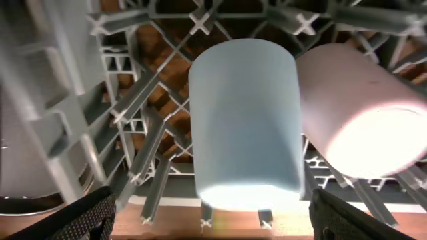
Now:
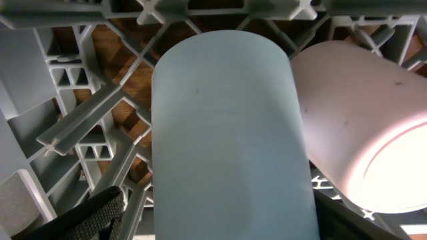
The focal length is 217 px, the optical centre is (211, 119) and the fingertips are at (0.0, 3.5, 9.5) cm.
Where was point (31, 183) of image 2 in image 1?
[89, 145]
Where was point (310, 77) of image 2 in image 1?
[311, 73]
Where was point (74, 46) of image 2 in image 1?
[123, 39]
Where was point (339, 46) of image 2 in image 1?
[338, 49]
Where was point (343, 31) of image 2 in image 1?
[344, 34]
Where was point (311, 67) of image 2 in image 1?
[314, 65]
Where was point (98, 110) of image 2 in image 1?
[144, 91]
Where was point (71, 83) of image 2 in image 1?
[118, 68]
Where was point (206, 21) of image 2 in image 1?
[231, 22]
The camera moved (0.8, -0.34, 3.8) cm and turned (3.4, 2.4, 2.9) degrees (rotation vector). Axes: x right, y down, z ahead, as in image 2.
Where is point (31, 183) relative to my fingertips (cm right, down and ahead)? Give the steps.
Same point in image 1: (89, 145)
Lens distortion: small
Corrected for the turn = (89, 145) rotated by (-3.4, -2.4, -2.9) degrees = (77, 166)
Shift in x = 77 − 31 = 46 px
Pixels from centre = 77 − 211 = -134 px
Depth = (focal length × move right − pixels from centre × move ahead) ÷ shift = (217 × 0.8 − (-134) × 3.8) ÷ 46 = (173.6 − (-509.2)) ÷ 46 = 682.8 ÷ 46 = 14.8 cm
Right of the camera = (x − centre x) × depth ÷ focal length = (31 − 211) × 14.8 ÷ 217 = -12.3 cm
Down from the camera = (y − centre y) × depth ÷ focal length = (183 − 119) × 14.8 ÷ 217 = 4.4 cm
From the fingertips = (right, down, depth) − fingertips = (-12.3, 4.4, 14.8) − (0.0, 3.5, 9.5) = (-12.3, 0.9, 5.3) cm
Would the fingertips close on that exact spot? no
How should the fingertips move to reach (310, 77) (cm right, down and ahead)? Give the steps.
Same point in image 1: (311, 73)
Lens distortion: small
Corrected for the turn = (311, 73) rotated by (-3.4, -2.4, -2.9) degrees = (297, 82)
Shift in x = 297 − 310 = -13 px
Pixels from centre = 297 − 211 = 86 px
Depth = (focal length × move right − pixels from centre × move ahead) ÷ shift = (217 × 0.8 − 86 × 3.8) ÷ (-13) = (173.6 − 326.8) ÷ (-13) = -153.2 ÷ (-13) = 11.8 cm
Right of the camera = (x − centre x) × depth ÷ focal length = (310 − 211) × 11.8 ÷ 217 = 5.4 cm
Down from the camera = (y − centre y) × depth ÷ focal length = (77 − 119) × 11.8 ÷ 217 = -2.3 cm
From the fingertips = (right, down, depth) − fingertips = (5.4, -2.3, 11.8) − (0.0, 3.5, 9.5) = (5.4, -5.8, 2.3) cm
Would the fingertips close on that exact spot? no
